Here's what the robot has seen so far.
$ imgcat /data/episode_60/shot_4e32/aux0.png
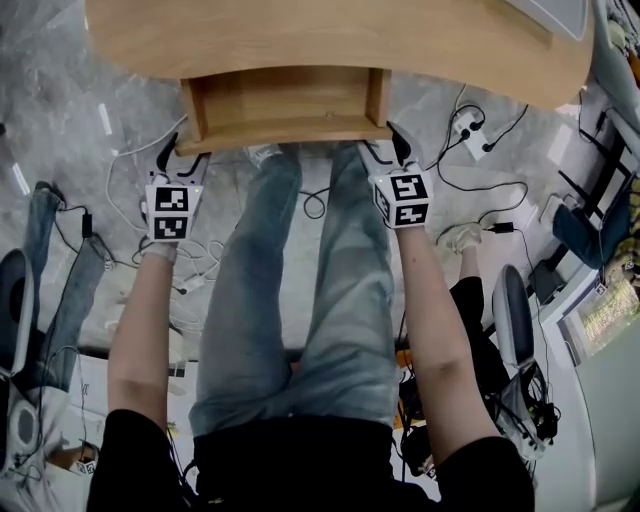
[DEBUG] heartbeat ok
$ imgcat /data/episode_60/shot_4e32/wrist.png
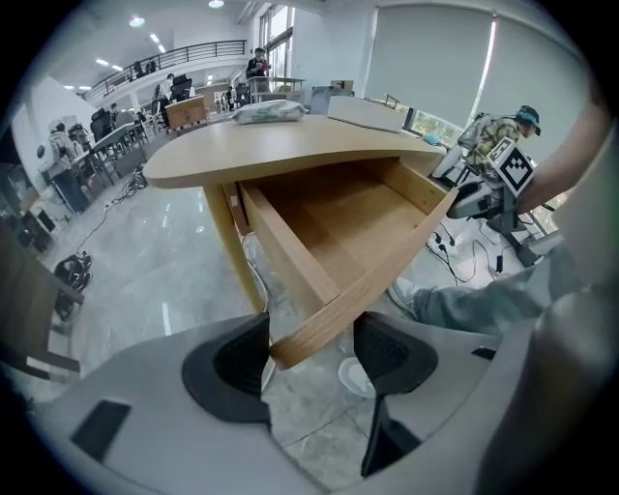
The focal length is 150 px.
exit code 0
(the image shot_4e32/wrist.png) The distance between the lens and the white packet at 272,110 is 0.292 m.
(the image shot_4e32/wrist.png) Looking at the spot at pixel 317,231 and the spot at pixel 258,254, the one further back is the spot at pixel 258,254.
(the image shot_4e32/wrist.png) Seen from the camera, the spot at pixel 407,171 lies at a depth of 0.278 m.
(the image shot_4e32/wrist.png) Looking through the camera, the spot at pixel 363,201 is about 0.281 m away.
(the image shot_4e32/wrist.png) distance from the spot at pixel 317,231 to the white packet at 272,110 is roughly 0.348 m
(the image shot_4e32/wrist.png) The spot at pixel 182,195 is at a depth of 0.870 m.
